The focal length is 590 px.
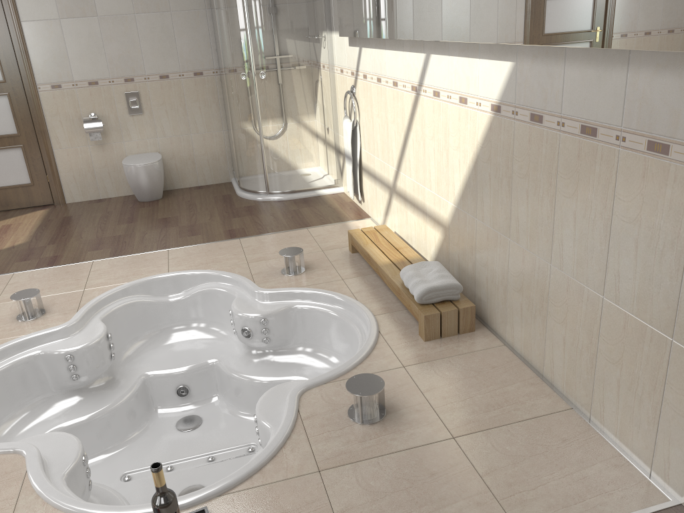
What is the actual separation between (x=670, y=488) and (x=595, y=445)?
0.27m

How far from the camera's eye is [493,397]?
234 cm

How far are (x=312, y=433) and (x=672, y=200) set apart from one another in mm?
1431

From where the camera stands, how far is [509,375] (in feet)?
8.12

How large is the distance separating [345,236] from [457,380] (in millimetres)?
1891

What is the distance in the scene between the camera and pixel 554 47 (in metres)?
2.03

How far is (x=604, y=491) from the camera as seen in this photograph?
1.86 m

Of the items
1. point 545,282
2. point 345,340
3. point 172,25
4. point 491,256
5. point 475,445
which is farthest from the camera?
point 172,25

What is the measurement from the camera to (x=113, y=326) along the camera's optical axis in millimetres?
3467

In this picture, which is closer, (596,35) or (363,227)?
(596,35)

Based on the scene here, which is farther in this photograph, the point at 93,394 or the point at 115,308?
the point at 115,308

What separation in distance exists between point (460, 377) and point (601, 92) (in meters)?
1.24

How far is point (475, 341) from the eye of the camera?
2.74 meters

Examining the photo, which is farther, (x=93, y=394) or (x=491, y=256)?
(x=93, y=394)

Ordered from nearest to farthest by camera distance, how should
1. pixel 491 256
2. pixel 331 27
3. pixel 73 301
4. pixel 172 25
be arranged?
1. pixel 491 256
2. pixel 73 301
3. pixel 331 27
4. pixel 172 25

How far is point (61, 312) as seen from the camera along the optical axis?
3.33m

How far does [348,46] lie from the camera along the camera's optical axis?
14.4 ft

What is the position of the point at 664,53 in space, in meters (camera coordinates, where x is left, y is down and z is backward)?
(-0.86, -0.54, -1.58)

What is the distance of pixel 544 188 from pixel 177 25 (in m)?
4.13

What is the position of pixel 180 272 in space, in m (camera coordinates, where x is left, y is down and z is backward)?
(1.01, 0.10, -3.71)

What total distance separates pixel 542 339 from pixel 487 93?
1054mm

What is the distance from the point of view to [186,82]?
213 inches

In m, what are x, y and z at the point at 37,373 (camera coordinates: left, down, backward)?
(1.57, 0.61, -3.06)
